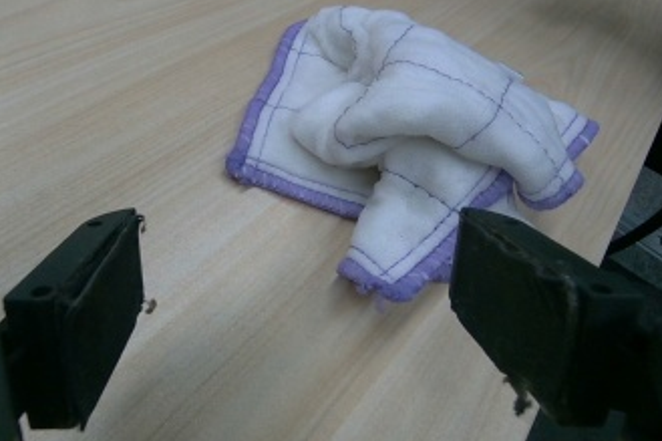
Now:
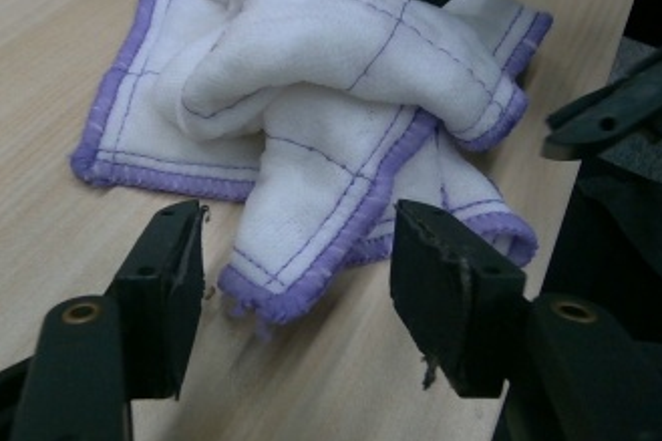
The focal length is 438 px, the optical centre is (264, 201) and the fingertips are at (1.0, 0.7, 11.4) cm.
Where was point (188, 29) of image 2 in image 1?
[315, 80]
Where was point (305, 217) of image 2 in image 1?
[409, 234]
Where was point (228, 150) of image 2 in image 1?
[342, 177]
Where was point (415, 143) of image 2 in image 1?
[494, 197]
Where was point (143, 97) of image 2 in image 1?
[277, 125]
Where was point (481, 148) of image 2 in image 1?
[542, 208]
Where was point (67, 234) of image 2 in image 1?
[216, 214]
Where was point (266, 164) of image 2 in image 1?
[380, 191]
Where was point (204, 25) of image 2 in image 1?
[329, 80]
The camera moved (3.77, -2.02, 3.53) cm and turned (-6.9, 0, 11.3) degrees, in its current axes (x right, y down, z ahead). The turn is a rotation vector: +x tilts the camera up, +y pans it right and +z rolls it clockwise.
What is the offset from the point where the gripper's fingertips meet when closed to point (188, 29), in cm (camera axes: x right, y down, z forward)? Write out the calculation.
In image 1: (315, 80)
Lens distortion: small
Without the rotation = (315, 80) rotated by (6.9, 0, -11.3) degrees = (286, 13)
Shift in x = 286 - 188 = 98 px
Pixels from centre = 286 - 264 = 22 px
Depth = (focal length * move right - pixels from centre * move ahead) / shift = (438 * 3.77 - 22 * 3.53) / 98 = (1651.26 - 77.66) / 98 = 1573.6 / 98 = 16.1 cm
Right of the camera = (x - centre x) * depth / focal length = (188 - 264) * 16.1 / 438 = -2.8 cm
Down from the camera = (y - centre y) * depth / focal length = (29 - 201) * 16.1 / 438 = -6.3 cm
From the fingertips = (right, down, depth) - fingertips = (-2.8, -6.3, 16.1) - (1.0, 0.7, 11.4) = (-3.8, -7.0, 4.7) cm
Would the fingertips close on that exact spot? no
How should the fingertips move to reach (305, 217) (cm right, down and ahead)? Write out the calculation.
In image 1: (409, 234)
Lens distortion: small
Without the rotation = (409, 234) rotated by (6.9, 0, -11.3) degrees = (408, 152)
Shift in x = 408 - 305 = 103 px
Pixels from centre = 408 - 264 = 144 px
Depth = (focal length * move right - pixels from centre * move ahead) / shift = (438 * 3.77 - 144 * 3.53) / 103 = (1651.26 - 508.32) / 103 = 1142.94 / 103 = 11.1 cm
Right of the camera = (x - centre x) * depth / focal length = (305 - 264) * 11.1 / 438 = 1.0 cm
Down from the camera = (y - centre y) * depth / focal length = (217 - 201) * 11.1 / 438 = 0.4 cm
From the fingertips = (right, down, depth) - fingertips = (1.0, 0.4, 11.1) - (1.0, 0.7, 11.4) = (0.0, -0.3, -0.3) cm
Would the fingertips close on that exact spot? yes
